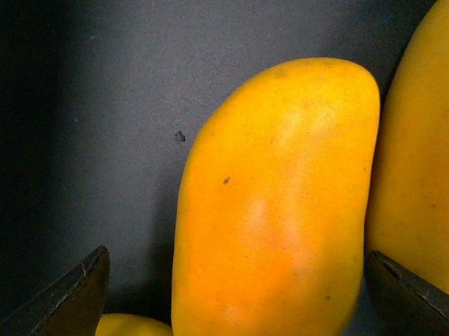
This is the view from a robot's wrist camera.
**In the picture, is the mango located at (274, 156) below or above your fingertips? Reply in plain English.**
The mango located at (274, 156) appears above the fingertips in the picture.

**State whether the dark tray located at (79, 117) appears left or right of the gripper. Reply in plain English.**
The lateral correction needed for the dark tray is to the left.

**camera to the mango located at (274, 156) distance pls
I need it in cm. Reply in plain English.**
The camera sees the mango at a depth of 8 centimeters.

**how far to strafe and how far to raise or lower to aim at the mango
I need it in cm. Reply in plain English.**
Getting the TCP in line with the mango takes 1 centimeter right and 4 centimeters up.

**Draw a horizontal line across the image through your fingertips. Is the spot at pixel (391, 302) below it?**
Yes.

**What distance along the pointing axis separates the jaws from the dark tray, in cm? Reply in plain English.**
For the fingertips to be even with the dark tray, the arm must advance 6 centimeters.

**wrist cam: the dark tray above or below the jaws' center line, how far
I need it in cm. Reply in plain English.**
Aligning the fingers with the dark tray, as seen in the wrist camera, takes a vertical move of 3 centimeters up.

